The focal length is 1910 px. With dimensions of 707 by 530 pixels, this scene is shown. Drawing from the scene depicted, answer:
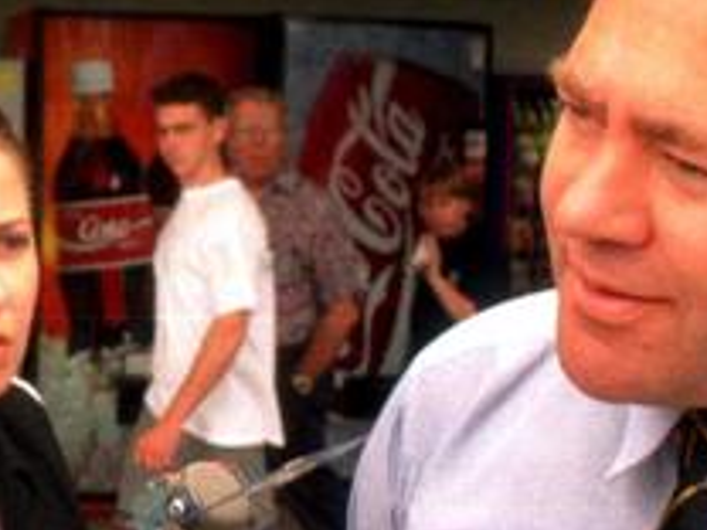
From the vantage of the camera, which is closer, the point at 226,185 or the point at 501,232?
the point at 226,185

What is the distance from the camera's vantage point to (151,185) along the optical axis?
25.9ft

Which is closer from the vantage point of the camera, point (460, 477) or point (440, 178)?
point (460, 477)

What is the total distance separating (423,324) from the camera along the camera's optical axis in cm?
824

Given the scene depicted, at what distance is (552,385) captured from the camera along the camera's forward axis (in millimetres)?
1443

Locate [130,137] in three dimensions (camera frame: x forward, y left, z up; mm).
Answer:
(7852, 920, 529)

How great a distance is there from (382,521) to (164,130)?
369 cm

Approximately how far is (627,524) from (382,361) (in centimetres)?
680

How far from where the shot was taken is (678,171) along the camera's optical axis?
116 cm

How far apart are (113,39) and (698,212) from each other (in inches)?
273

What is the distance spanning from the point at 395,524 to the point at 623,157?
463 millimetres

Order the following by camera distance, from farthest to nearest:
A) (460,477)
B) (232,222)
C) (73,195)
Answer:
1. (73,195)
2. (232,222)
3. (460,477)

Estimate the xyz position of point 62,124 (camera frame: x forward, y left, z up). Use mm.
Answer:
(7791, 1195, 583)

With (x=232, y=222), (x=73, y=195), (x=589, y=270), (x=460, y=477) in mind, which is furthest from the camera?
(x=73, y=195)

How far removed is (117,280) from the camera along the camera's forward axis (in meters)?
7.82

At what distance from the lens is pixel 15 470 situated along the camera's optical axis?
1.70 meters

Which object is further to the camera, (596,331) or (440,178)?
(440,178)

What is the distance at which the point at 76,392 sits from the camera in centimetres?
773

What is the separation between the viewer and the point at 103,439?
778cm

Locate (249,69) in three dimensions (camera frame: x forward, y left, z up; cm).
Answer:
(827, 45, 85)

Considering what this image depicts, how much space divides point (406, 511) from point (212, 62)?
6776mm

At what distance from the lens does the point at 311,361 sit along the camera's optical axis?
5717mm

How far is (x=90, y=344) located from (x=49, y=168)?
0.75 m
